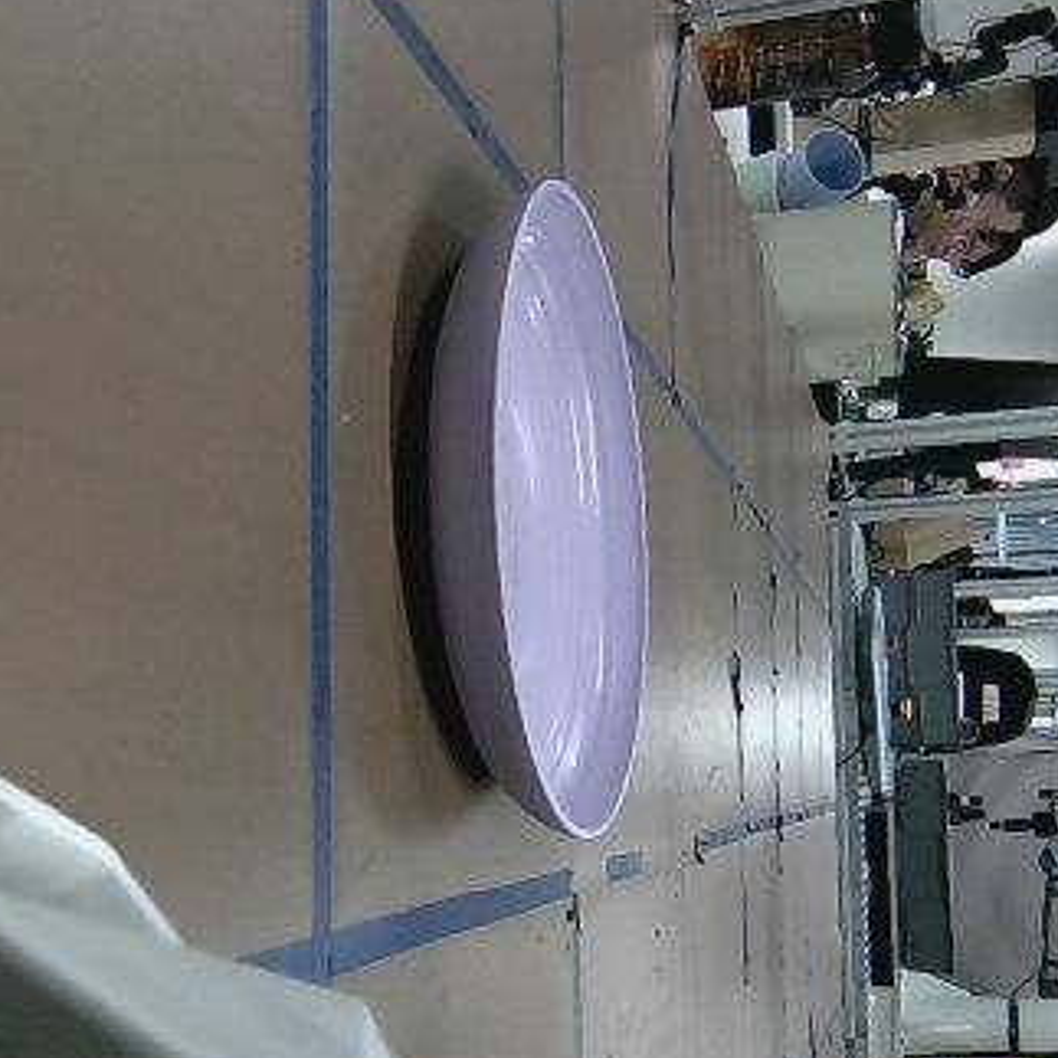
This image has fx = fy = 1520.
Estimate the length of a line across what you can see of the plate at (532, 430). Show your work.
Actual size ≈ 17.4 cm
Edge pixels: (523, 199), (550, 824)
Size in the image = √((550 − 523)² + (824 − 199)²) = 626 px
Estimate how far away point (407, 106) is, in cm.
40.6
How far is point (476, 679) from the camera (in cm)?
39.8
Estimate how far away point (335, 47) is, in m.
0.360
